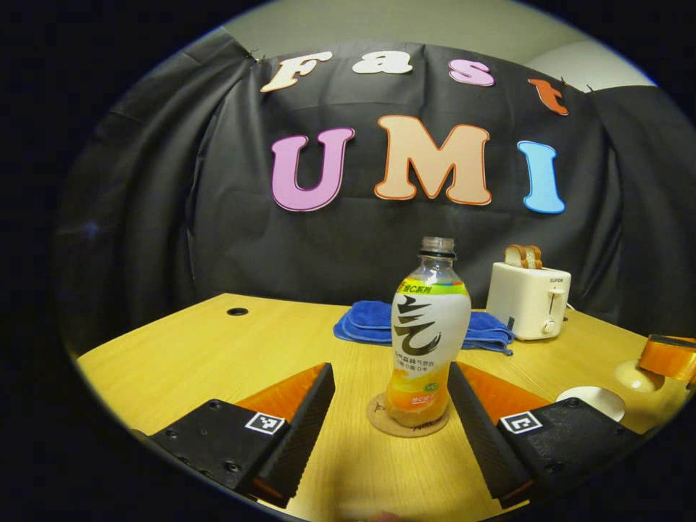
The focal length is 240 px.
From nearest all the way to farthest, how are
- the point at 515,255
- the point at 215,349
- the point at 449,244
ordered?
the point at 449,244 < the point at 215,349 < the point at 515,255

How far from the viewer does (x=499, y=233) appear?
0.61 metres

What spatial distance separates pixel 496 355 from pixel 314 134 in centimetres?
81.0

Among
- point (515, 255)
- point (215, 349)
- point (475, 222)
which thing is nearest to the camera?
point (215, 349)

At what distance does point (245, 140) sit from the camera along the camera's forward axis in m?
0.67

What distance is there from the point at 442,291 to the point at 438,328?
29mm

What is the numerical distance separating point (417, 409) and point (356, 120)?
0.79 metres

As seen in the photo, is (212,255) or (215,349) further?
(212,255)

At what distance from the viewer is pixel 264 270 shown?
2.302 ft

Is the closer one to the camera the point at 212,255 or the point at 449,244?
the point at 449,244

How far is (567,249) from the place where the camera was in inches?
20.22

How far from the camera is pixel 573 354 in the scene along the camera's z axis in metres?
0.24

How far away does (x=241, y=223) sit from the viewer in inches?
27.34

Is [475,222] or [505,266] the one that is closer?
[505,266]

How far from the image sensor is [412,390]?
15.9 cm

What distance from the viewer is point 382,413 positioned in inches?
7.82

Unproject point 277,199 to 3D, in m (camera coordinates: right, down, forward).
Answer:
(-0.223, -0.212, 0.669)

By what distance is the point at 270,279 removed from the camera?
702 mm

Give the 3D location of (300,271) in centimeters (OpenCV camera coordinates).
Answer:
(-14.4, 3.5, 68.6)

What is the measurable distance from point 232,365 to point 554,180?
1.05 metres

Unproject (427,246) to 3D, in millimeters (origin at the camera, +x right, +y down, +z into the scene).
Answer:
(57, -12, 160)

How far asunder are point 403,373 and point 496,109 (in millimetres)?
968

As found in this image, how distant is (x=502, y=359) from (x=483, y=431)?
319 millimetres
